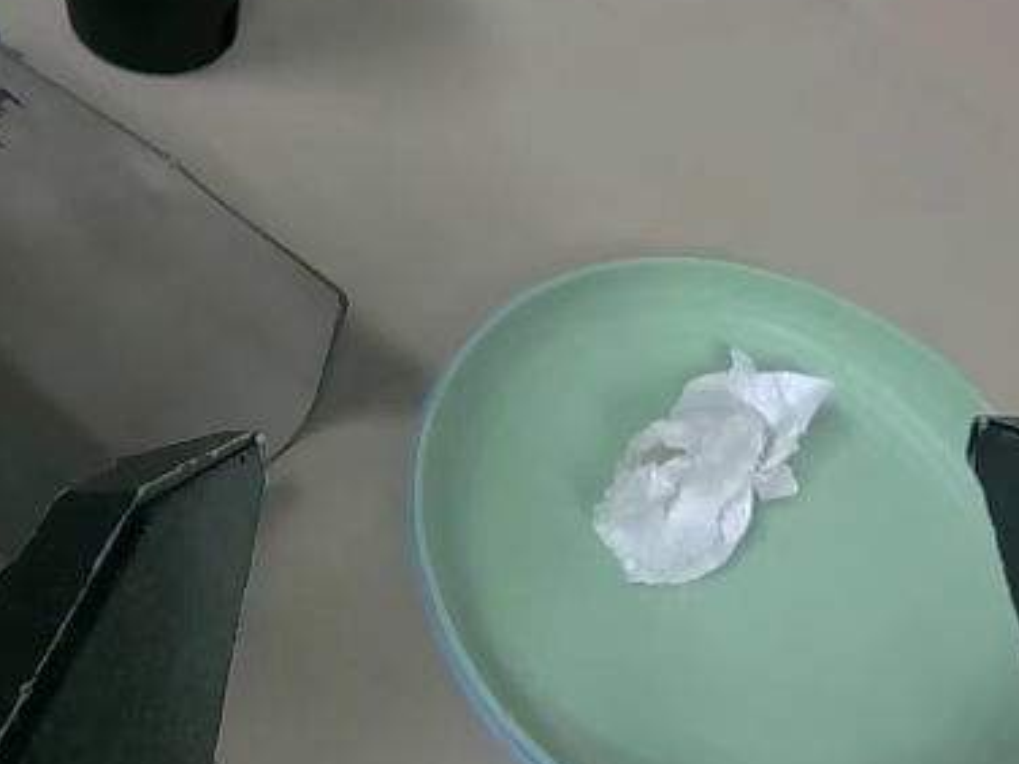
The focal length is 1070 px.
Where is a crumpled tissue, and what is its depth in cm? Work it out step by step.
Location: (714, 470)
Endpoints: (664, 418), (754, 505)
Size in pixels = sqrt((754 - 664)**2 + (505 - 418)**2) = 125 px
True size ~ 3.6 cm
Distance = focal length * true size / size in pixels = 1070 * 3.6 / 125 = 30.8 cm
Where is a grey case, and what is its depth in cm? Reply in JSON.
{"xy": [104, 321], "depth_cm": 30.5}
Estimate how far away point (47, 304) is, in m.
0.30
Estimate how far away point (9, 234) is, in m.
0.31
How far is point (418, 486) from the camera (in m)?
0.28
